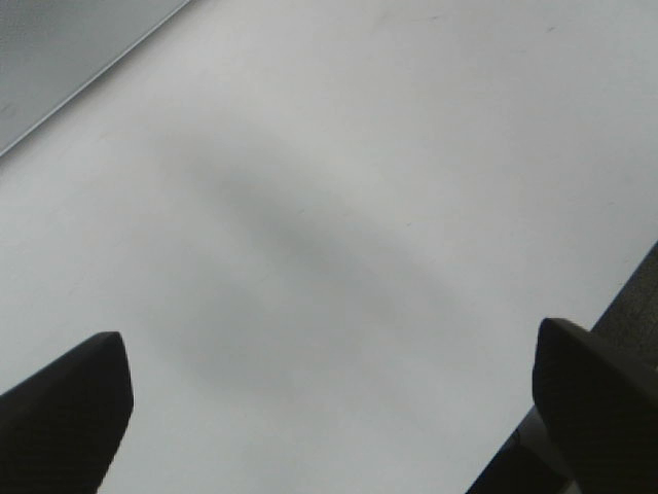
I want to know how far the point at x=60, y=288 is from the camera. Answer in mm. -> 278 mm
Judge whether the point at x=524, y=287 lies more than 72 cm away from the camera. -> No
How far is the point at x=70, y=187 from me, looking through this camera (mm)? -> 290 mm
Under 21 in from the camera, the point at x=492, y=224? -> Yes
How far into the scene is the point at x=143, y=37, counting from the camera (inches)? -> 12.4 in
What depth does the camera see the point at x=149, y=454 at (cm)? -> 26.0 cm
